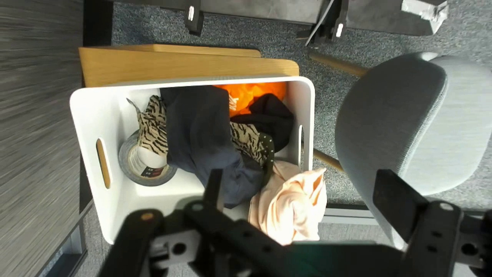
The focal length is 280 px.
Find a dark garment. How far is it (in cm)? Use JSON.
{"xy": [270, 117], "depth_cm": 53.8}
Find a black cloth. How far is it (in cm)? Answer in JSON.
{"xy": [202, 152], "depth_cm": 42.5}
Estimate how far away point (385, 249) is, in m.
0.094
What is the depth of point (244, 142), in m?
0.532
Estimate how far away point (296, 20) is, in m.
0.470
